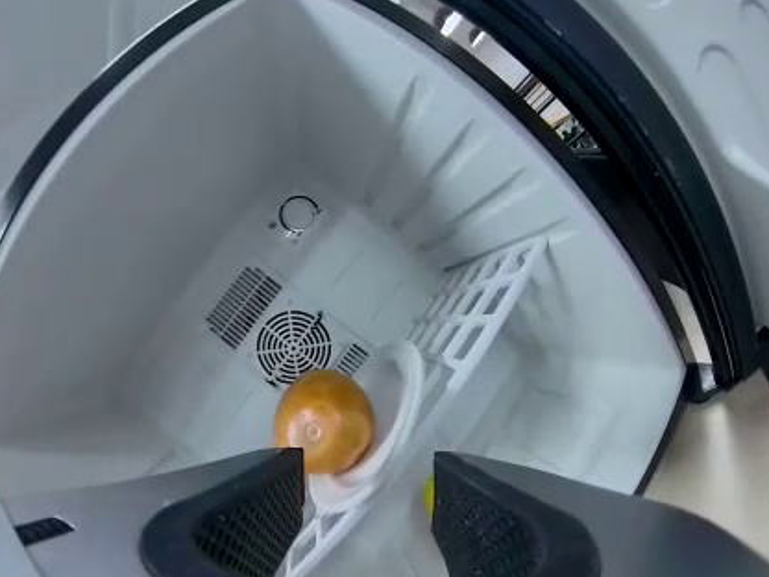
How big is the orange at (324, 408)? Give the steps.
Actual span ≈ 6.6 cm
Opposite edges: (324, 370), (324, 474)
Apparent span = 474 - 370 = 104 px
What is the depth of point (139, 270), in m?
0.179
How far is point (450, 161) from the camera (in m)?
0.167
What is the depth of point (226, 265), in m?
0.283
